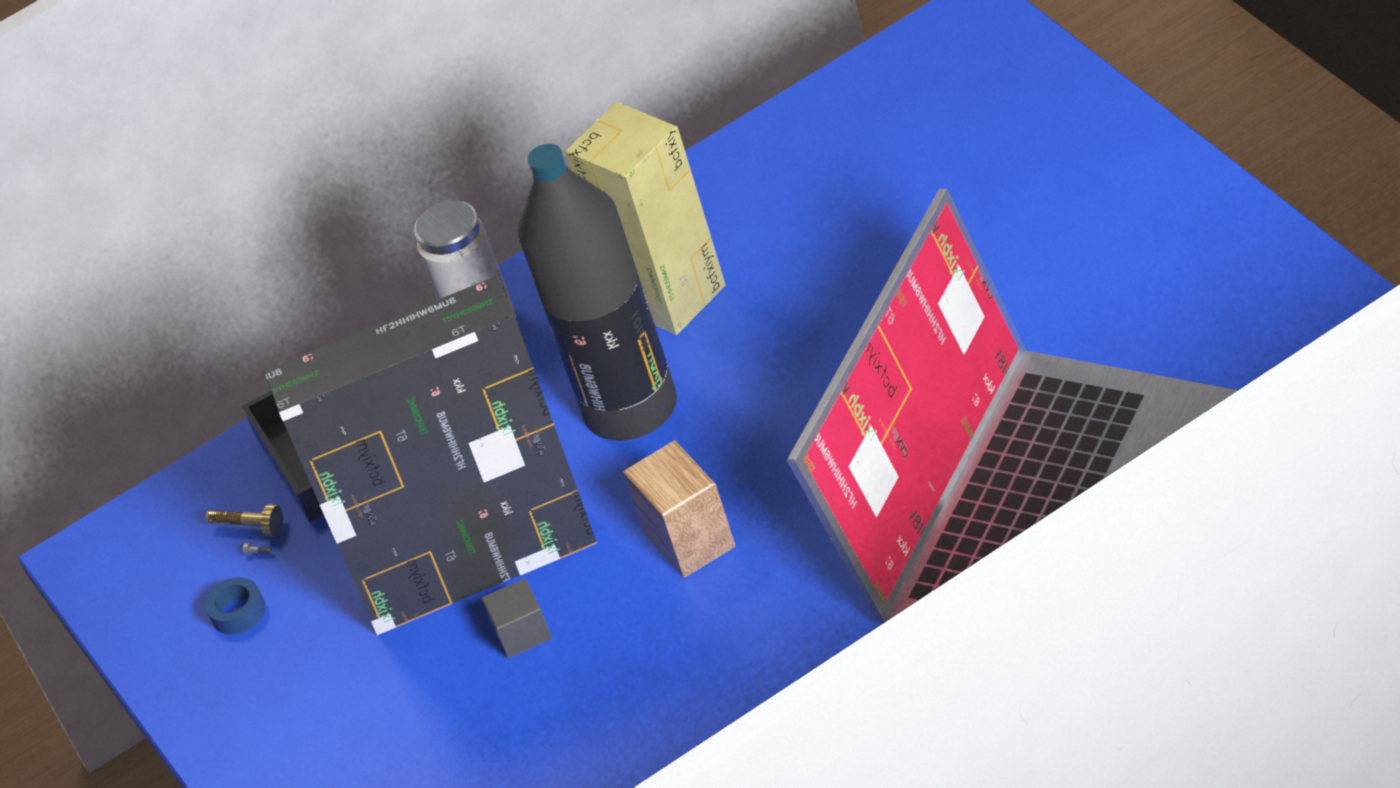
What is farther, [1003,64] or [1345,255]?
[1003,64]

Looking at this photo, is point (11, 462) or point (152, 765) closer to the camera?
point (11, 462)

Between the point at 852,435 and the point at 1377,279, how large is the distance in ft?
1.734

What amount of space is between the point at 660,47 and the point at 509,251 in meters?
0.272

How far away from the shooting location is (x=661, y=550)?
323.3 cm

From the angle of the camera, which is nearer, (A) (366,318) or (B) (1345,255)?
(B) (1345,255)

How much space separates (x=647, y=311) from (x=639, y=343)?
2.9 cm

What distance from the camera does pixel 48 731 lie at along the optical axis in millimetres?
4137

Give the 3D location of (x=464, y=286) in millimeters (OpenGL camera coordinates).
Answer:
(-214, 98, -3399)

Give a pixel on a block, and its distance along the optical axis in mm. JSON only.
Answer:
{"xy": [679, 508], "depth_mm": 3159}

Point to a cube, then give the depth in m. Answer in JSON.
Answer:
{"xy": [516, 618], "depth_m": 3.168}

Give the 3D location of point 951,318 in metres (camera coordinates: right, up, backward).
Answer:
(0.214, 0.064, -3.189)

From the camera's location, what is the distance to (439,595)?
323.9 centimetres

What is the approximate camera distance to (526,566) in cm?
325.2

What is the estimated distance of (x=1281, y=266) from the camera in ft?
10.862

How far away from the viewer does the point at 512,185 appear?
3951 millimetres

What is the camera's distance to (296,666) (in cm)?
324.2

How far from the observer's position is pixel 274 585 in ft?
10.872

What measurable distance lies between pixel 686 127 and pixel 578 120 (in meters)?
0.146
